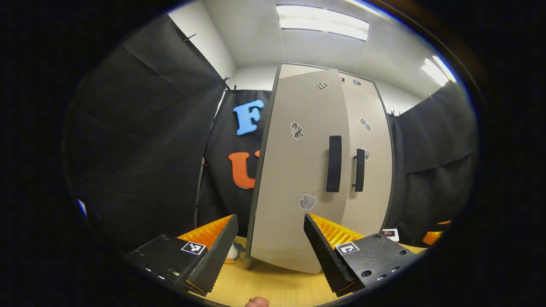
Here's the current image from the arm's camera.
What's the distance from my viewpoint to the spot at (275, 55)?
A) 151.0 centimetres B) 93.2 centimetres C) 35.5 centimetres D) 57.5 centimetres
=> A
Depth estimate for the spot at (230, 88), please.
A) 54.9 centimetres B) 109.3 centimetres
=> B
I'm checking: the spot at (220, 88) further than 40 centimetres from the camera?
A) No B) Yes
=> B
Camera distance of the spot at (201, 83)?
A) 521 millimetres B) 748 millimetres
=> B
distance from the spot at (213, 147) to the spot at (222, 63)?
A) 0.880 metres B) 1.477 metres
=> B
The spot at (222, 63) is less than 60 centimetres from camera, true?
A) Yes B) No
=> B
